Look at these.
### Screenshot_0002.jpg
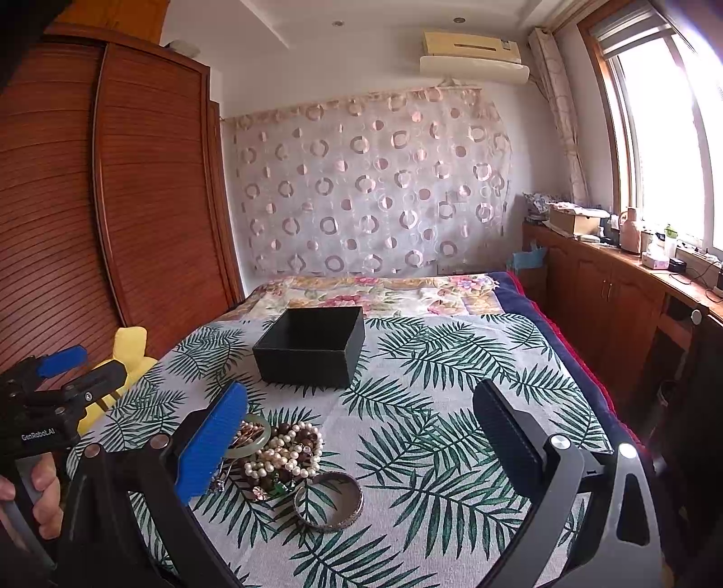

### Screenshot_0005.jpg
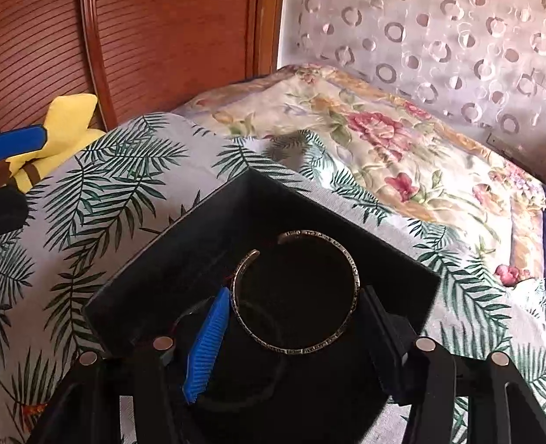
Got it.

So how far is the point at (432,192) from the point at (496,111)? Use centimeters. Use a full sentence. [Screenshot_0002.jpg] The distance of the point at (432,192) from the point at (496,111) is about 92 centimetres.
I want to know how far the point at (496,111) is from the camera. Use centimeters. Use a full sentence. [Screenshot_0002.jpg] The distance from the camera to the point at (496,111) is 162 centimetres.
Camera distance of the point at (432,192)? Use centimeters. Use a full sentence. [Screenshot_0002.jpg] The z-distance from the camera to the point at (432,192) is 198 centimetres.
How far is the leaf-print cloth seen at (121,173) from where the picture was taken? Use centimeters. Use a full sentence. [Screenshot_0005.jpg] From where the picture was taken, the leaf-print cloth seen at (121,173) is about 25 centimetres away.
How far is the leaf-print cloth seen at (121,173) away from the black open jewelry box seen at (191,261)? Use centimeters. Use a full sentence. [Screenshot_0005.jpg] distance from the leaf-print cloth seen at (121,173) to the black open jewelry box seen at (191,261) is roughly 16 centimetres
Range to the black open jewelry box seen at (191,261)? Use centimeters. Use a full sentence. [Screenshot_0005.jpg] The depth of the black open jewelry box seen at (191,261) is 15 centimetres.
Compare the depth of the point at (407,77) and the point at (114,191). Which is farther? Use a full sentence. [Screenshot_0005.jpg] Of the point at (407,77) and the point at (114,191), the one sitting further away is the point at (407,77).
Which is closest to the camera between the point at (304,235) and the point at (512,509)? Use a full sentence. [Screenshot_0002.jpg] Between the point at (304,235) and the point at (512,509), the lens is nearest to the point at (512,509).
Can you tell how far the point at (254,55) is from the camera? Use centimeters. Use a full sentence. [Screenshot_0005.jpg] The camera depth at the point at (254,55) is 108 centimetres.
